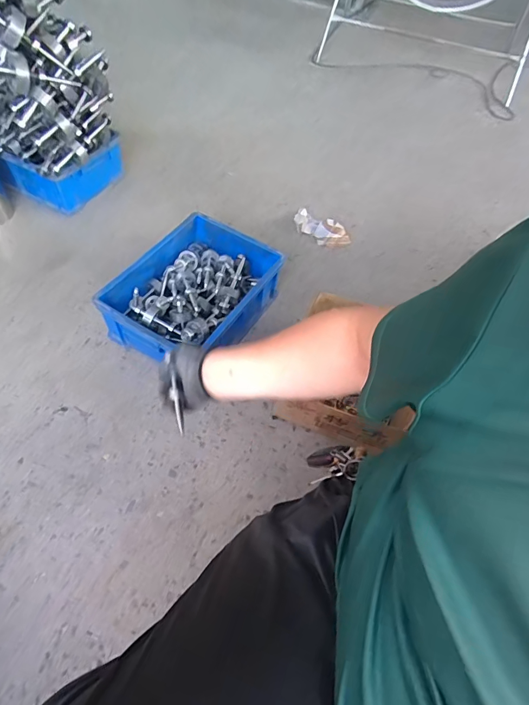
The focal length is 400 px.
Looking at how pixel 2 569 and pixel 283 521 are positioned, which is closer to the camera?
pixel 283 521

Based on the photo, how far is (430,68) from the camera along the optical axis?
2.31 m

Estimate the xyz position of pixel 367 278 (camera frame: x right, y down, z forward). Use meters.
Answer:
(0.333, -0.241, 1.295)

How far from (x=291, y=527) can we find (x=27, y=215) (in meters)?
1.32

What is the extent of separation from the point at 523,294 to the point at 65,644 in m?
0.84

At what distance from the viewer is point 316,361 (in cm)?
48.4

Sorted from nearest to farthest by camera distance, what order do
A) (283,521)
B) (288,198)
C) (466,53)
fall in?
1. (283,521)
2. (288,198)
3. (466,53)

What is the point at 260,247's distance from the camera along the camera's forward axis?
1074mm

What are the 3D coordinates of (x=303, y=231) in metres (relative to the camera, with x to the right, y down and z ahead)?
(0.133, -0.410, 1.355)

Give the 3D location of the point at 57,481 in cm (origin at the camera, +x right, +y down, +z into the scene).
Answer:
(-42.4, 26.5, 82.1)

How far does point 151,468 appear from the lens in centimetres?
85.5

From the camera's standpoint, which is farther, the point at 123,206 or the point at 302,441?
the point at 123,206

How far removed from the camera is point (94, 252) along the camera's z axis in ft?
4.03

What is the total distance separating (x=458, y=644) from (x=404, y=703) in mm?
84

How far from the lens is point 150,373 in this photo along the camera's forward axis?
3.179 ft

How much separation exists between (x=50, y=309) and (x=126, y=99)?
120.3 centimetres

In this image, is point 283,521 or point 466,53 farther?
point 466,53

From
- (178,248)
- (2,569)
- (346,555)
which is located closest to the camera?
(346,555)

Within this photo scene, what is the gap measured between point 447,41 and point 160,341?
2510mm

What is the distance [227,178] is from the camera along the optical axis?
4.801 feet

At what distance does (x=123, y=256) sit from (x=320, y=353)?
3.106 feet

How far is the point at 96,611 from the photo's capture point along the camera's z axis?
705 mm

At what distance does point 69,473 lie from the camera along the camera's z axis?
0.83m
